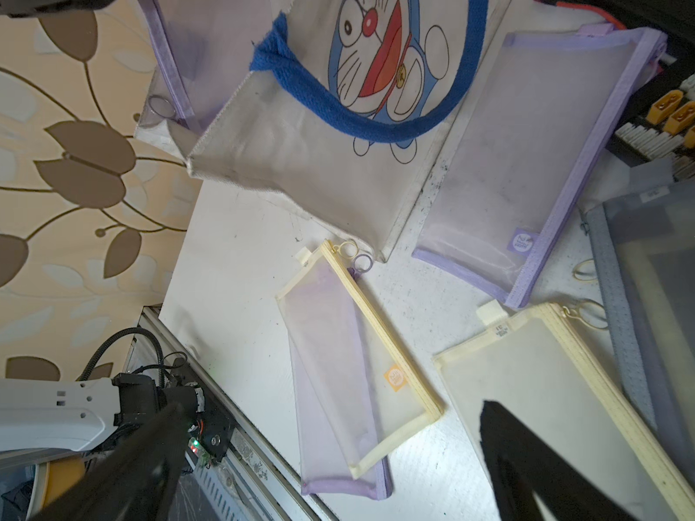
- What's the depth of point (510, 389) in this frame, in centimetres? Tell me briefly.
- The camera is separated from point (510, 389) by 26.4cm.
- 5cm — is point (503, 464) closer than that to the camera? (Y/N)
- N
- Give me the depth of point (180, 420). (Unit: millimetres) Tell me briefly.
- Point (180, 420) appears at a camera distance of 93mm.
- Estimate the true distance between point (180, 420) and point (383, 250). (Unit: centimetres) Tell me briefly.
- The segment joining point (180, 420) and point (383, 250) has a length of 28.6cm.
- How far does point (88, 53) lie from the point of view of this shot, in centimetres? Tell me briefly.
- In camera coordinates, point (88, 53) has a depth of 48.5cm.
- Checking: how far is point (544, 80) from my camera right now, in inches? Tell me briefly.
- From where the picture was taken, point (544, 80) is about 11.7in away.
